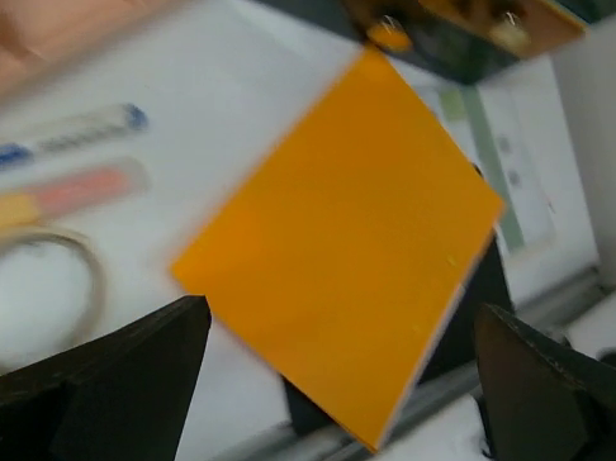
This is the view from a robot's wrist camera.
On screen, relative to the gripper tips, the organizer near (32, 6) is higher.
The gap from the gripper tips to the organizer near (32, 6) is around 30.5 centimetres.
